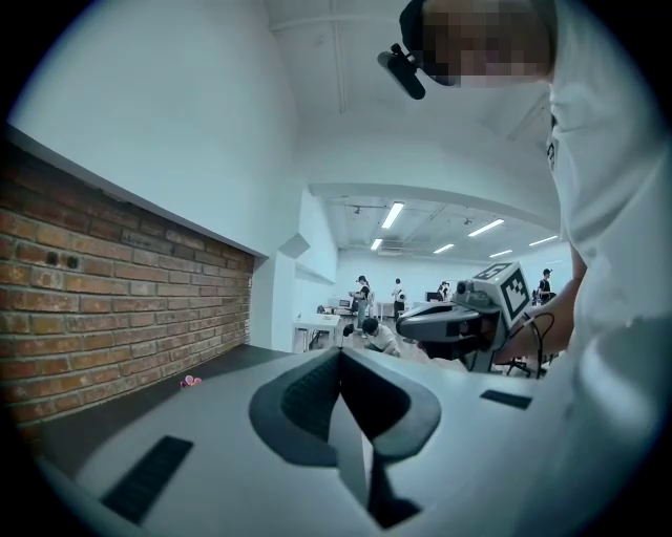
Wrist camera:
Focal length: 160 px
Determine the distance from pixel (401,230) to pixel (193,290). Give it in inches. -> Estimated: 188.1 in.
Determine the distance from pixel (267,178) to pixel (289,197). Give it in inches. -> Estimated: 9.3 in.
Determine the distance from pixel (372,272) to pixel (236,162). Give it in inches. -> Estimated: 174.3 in.
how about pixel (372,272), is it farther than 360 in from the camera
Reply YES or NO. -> NO.
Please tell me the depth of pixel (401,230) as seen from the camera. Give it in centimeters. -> Its depth is about 443.0 cm.
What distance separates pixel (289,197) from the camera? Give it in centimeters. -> Somewhere near 119.4 cm.
